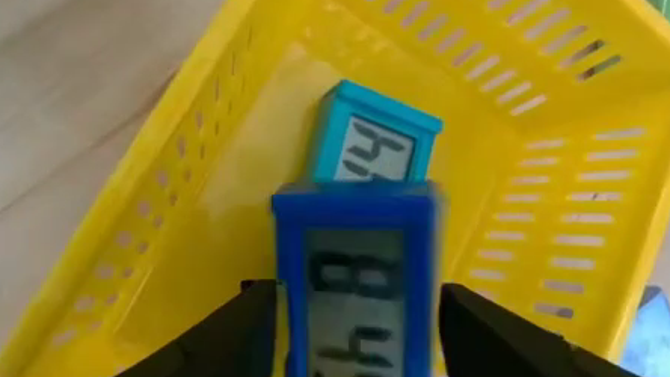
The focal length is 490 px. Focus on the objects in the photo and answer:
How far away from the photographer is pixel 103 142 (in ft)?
0.430

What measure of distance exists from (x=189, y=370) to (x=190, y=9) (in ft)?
0.374

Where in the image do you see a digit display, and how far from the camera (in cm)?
[358, 318], 10.5 cm

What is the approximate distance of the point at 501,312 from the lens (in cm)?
8.9

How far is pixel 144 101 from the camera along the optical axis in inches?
5.37

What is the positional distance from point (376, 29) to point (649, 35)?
7.5cm

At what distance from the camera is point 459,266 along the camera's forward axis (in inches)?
6.55

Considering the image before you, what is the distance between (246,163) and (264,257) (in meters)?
0.028

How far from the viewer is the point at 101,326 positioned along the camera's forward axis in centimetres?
12.1

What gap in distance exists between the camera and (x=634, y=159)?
0.136 meters

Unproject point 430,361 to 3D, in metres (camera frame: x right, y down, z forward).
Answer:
(0.021, 0.037, 0.105)

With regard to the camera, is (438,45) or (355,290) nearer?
(355,290)

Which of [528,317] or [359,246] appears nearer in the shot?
[359,246]

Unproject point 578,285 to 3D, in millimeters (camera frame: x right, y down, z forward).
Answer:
(64, 26, 131)

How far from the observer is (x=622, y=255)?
12.6 cm

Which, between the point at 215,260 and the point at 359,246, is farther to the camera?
the point at 215,260

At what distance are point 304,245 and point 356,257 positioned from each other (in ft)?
0.037

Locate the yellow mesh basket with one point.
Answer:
[550, 137]

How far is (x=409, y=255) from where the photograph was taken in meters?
0.100
